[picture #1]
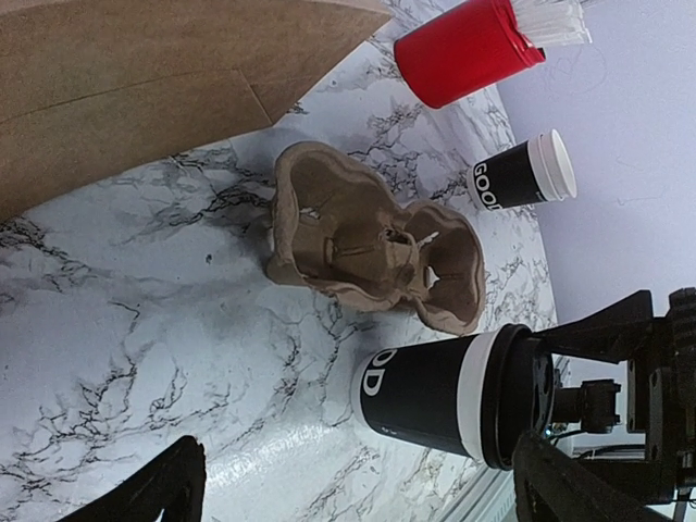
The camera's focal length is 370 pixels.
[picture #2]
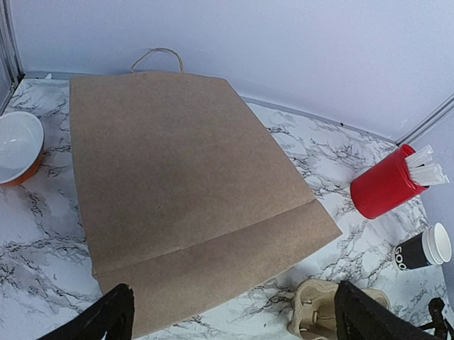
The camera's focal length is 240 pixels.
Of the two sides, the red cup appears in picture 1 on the right.
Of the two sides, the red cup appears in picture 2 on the right.
